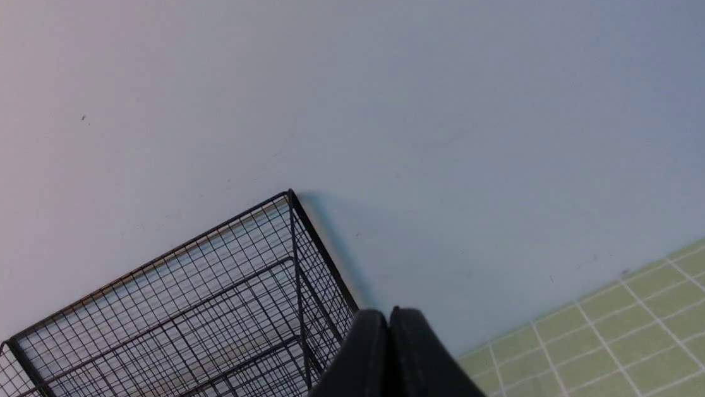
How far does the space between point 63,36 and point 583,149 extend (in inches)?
19.55

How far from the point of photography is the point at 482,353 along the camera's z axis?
1.893 feet

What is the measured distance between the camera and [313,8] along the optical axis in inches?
20.49

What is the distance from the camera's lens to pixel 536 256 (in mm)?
572

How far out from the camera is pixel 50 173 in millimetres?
580

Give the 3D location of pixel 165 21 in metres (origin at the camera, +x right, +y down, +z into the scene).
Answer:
(-0.170, -0.161, 0.531)

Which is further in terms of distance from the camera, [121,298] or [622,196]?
[121,298]

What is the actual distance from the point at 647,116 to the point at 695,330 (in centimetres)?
20.0

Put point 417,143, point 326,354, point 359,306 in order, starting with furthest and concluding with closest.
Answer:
point 359,306 > point 417,143 > point 326,354

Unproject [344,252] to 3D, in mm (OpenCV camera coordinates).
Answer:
(-8, 55, 582)

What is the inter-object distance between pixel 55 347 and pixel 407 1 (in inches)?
20.27

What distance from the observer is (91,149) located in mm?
571

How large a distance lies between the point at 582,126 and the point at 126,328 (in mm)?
510

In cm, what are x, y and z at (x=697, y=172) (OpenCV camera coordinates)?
(33.0, -2.5, 54.2)

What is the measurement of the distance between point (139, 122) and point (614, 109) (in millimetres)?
449

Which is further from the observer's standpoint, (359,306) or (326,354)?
(359,306)

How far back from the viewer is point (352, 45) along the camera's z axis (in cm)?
52.7

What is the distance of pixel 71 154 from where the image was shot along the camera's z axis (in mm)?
573

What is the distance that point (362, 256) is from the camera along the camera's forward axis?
1.911 ft

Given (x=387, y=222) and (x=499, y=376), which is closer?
(x=499, y=376)

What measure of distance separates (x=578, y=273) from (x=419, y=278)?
160mm

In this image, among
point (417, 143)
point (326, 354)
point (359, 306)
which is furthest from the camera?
point (359, 306)

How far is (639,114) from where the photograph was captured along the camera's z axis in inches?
20.83
